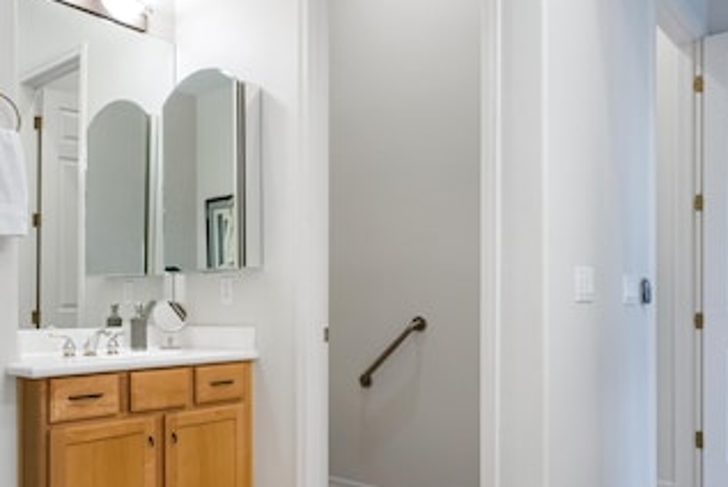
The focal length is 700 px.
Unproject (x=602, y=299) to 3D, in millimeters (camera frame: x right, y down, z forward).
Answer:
(788, 199, 2495)

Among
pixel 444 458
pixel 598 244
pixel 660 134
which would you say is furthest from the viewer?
pixel 660 134

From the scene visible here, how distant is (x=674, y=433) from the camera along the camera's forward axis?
3.87 meters

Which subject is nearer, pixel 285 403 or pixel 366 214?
pixel 285 403

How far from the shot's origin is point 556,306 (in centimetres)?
217

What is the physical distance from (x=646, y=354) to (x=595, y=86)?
3.62ft

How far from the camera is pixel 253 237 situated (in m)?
2.79

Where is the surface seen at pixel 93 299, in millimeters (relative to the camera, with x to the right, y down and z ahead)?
(-1096, 228, 2711)

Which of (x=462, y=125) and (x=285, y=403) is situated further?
(x=462, y=125)

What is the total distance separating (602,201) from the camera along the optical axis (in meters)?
2.52

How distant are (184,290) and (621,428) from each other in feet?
5.94

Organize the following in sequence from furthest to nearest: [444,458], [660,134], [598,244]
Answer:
[660,134], [444,458], [598,244]

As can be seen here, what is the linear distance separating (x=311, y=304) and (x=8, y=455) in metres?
1.18

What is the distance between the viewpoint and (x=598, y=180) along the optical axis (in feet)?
8.16

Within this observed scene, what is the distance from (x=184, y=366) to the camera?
2512 mm

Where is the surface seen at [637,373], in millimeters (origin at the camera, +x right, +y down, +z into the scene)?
(1020, 504, 2809)

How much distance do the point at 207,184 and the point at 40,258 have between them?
2.44 feet

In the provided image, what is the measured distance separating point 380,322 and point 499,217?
1633mm

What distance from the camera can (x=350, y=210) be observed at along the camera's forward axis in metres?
3.87

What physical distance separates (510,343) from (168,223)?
1.55 metres

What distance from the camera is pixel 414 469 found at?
11.6 ft

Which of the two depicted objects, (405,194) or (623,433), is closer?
(623,433)

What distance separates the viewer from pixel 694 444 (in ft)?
12.5
